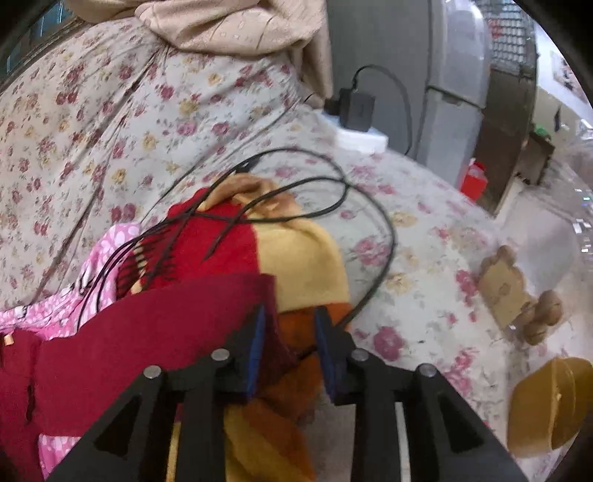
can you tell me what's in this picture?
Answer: a gripper with two dark jaws is in front of a floral-covered sofa or bed with a pile of colourful fabric, a loose black cable and a black plug adapter on it, with a kitchen-like area behind.
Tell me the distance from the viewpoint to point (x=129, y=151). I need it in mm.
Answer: 246mm
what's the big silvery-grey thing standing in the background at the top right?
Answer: it looks like a fridge.
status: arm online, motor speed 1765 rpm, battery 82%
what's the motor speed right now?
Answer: the motor speed is 1765 rpm.
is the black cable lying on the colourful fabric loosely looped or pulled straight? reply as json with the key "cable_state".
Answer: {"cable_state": "loosely looped"}
